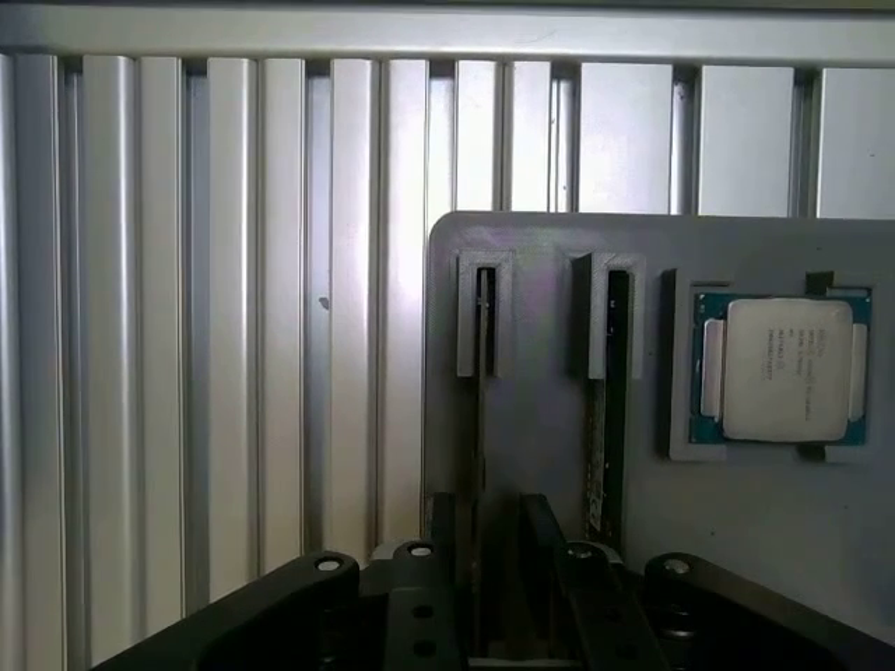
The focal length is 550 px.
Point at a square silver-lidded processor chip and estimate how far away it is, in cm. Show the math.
Position in the image: (788, 348)
Edge pixels: (784, 440), (790, 298)
Size in pixels = sqrt((790 - 784)**2 + (440 - 298)**2) = 142 px
True size ~ 4.2 cm
Distance from the camera = focal length * true size / size in pixels = 550 * 4.2 / 142 = 16.3 cm
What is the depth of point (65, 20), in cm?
17.7
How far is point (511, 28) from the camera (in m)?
0.178
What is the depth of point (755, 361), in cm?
16.1
